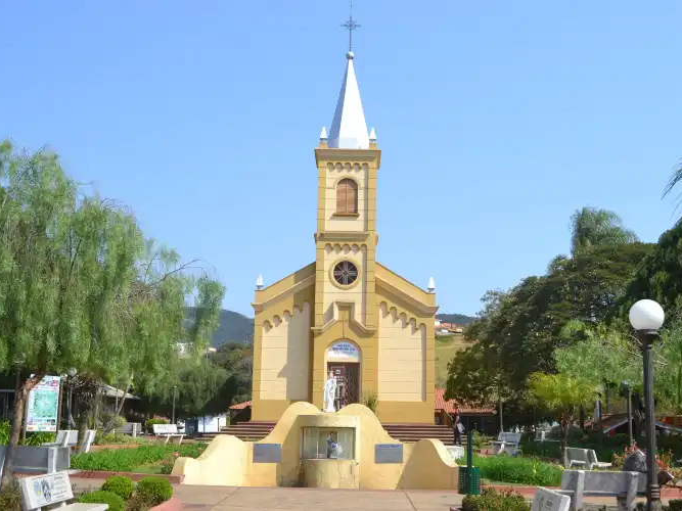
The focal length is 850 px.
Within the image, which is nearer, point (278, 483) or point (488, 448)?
point (278, 483)

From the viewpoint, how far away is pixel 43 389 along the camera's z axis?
100 ft

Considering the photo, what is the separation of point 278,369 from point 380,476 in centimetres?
1245

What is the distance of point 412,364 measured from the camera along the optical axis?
38.1m

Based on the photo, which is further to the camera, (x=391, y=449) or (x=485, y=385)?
(x=485, y=385)

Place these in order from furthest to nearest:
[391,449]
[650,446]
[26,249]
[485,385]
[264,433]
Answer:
1. [485,385]
2. [264,433]
3. [391,449]
4. [26,249]
5. [650,446]

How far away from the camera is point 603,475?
1441 cm

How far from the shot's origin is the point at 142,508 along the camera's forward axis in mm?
13016

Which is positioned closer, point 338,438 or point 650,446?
point 650,446

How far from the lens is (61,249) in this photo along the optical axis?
50.0 feet

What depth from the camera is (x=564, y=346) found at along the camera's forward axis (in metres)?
38.5

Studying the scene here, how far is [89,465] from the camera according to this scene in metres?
21.6

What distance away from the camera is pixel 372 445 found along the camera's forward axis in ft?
89.9

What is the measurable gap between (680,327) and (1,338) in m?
20.7

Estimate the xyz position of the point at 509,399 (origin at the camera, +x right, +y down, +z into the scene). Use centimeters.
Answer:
(1129, 962, 5672)

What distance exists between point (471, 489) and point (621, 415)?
3429cm

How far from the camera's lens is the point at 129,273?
15727 millimetres

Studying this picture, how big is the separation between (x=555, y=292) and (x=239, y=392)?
3678cm

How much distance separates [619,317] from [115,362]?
24.7 m

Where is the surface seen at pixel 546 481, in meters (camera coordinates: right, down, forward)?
(5.09, 5.61, 20.96)

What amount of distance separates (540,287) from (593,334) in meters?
11.8

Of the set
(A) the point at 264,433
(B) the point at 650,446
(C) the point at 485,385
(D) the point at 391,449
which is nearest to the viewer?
(B) the point at 650,446

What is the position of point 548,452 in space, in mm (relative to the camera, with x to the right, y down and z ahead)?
(8126, 7705, 33144)
